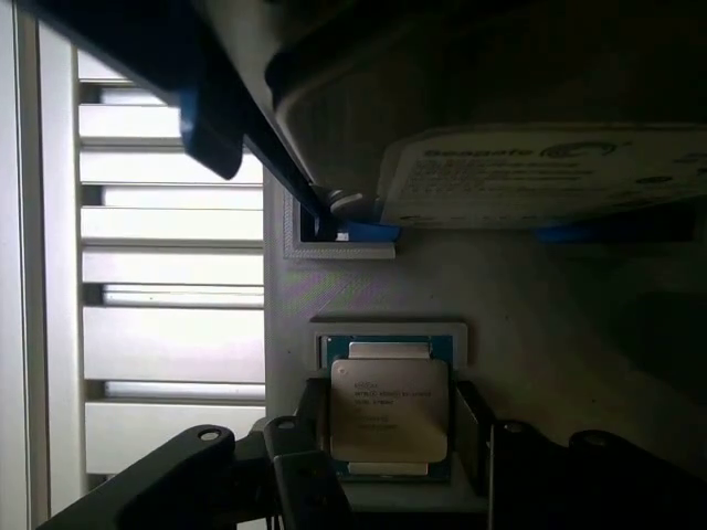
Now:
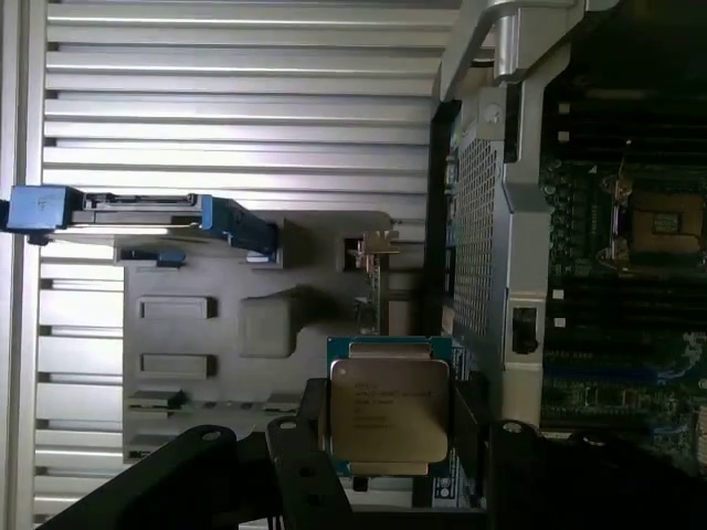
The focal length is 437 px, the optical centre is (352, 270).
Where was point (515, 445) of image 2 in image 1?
on the gripper
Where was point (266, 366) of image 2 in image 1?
hidden
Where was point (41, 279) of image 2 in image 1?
[83, 286]
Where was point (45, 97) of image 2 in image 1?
out of view
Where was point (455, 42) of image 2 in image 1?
out of view
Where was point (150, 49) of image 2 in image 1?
out of view
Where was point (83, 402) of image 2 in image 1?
out of view
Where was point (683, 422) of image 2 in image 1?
out of view
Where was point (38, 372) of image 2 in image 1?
[86, 473]
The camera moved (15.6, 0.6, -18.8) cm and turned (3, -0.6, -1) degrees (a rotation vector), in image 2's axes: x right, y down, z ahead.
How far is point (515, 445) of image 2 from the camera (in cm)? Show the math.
In image 1: it moves with the camera, so can't triangulate
Depth by eye ≈ 9.6 cm
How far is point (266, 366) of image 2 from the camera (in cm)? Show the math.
In image 1: hidden, so can't triangulate
Depth by eye ≈ 34.8 cm
